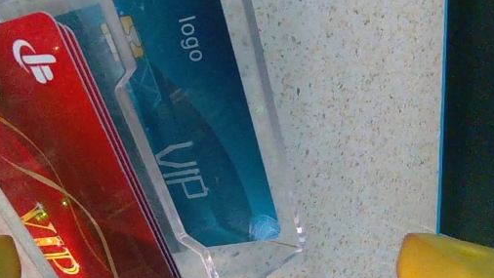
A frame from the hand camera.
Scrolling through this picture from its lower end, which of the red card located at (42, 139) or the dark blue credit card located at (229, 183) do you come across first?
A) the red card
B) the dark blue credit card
B

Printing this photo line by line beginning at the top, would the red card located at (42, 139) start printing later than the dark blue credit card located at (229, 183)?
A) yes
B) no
B

